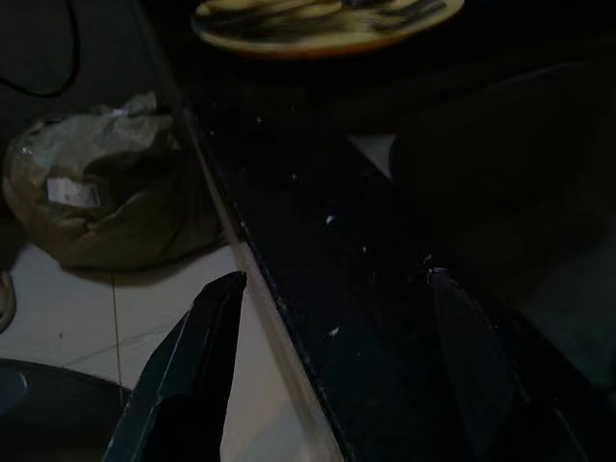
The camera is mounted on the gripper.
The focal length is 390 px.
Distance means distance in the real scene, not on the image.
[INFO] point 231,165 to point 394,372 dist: 13 cm.
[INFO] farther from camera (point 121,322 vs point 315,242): Point 121,322.
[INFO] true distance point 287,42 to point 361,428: 25 cm.
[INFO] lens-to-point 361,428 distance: 10 cm.
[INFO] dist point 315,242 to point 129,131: 107 cm.
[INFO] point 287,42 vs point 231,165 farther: Point 287,42.
